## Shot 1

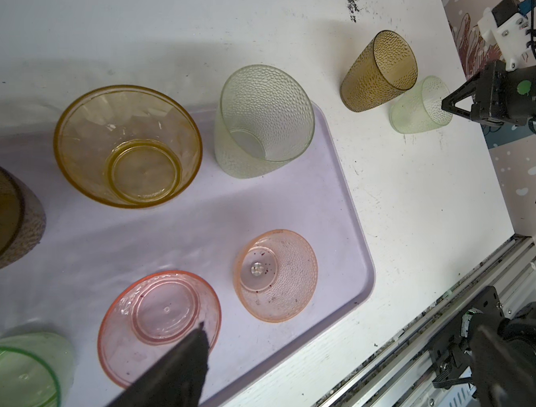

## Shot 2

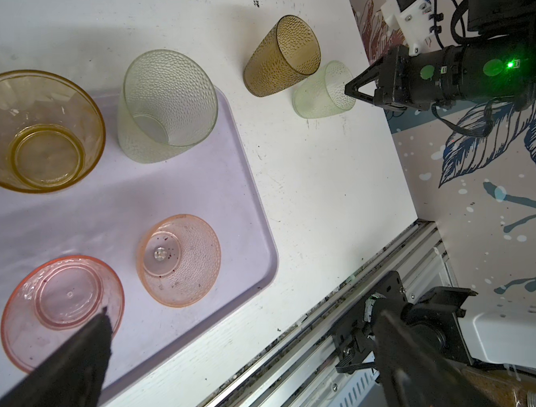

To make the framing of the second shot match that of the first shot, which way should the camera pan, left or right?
left
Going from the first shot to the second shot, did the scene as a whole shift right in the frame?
no
